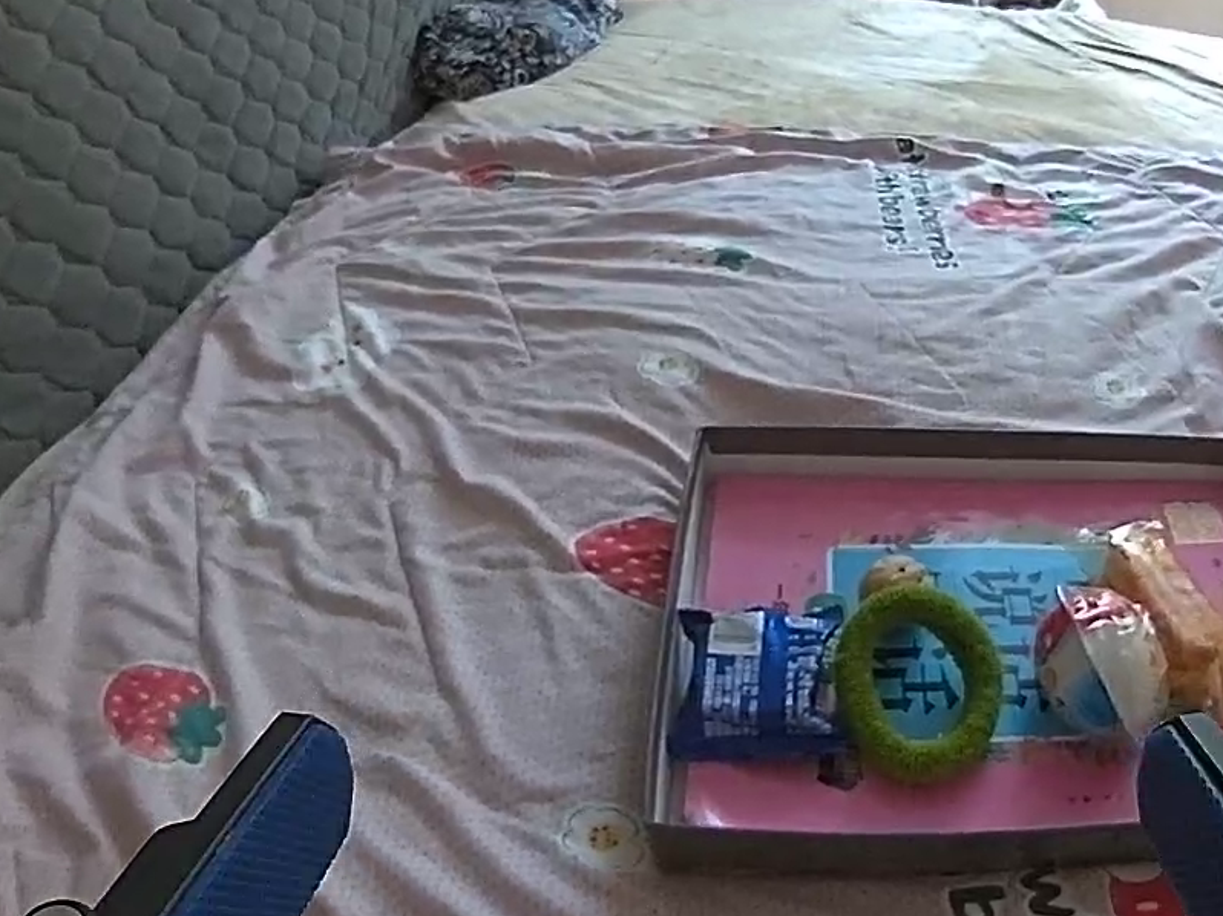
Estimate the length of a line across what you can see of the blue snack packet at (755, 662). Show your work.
True size ≈ 6.2 cm
Endpoints: (754, 609), (759, 759)
Size in pixels = √((759 − 754)² + (759 − 609)²) = 150 px
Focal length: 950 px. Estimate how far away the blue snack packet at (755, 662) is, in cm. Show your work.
Distance = focal length × true size ÷ size in pixels = 950 × 6.2 ÷ 150 = 39.3 cm
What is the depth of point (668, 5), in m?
1.45
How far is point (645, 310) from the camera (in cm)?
60.6
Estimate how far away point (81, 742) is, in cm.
33.1
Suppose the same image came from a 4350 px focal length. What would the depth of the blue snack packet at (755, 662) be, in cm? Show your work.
Distance = focal length × true size ÷ size in pixels = 4350 × 6.2 ÷ 150 = 179.8 cm
